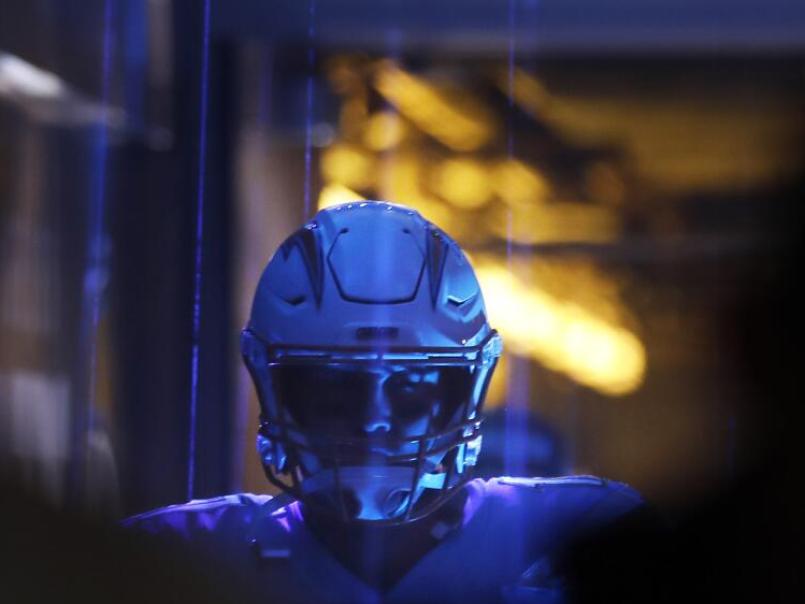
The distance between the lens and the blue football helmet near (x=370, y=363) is 52.3 in.
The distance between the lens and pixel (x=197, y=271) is 58.6 in.
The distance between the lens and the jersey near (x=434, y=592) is 53.0 in.
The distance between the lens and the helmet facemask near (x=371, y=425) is 52.3 in.
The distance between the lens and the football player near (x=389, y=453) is 52.4 in.
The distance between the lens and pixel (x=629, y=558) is 51.3 in.
